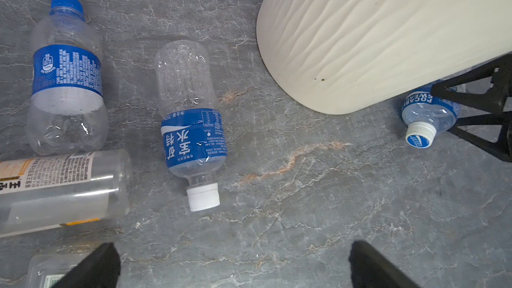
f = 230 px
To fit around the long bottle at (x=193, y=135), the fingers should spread 60 millimeters.
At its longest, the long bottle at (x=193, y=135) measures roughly 160 millimeters.
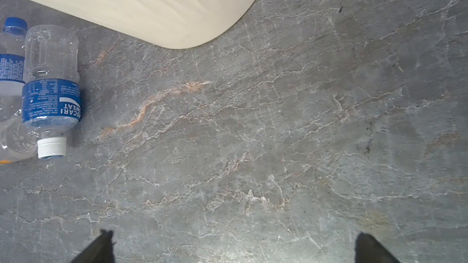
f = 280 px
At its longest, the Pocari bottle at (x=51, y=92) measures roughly 162 millimeters.
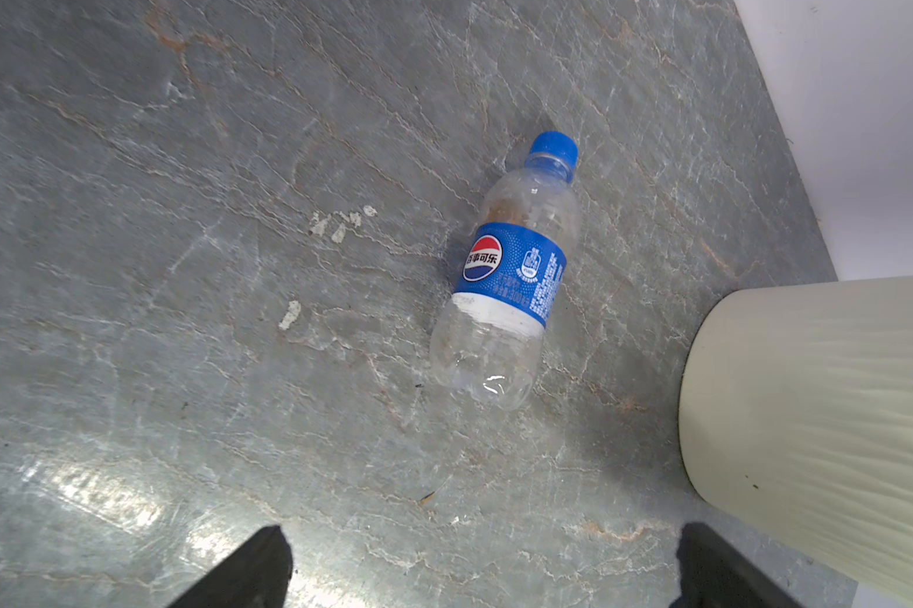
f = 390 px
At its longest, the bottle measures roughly 158 millimeters.
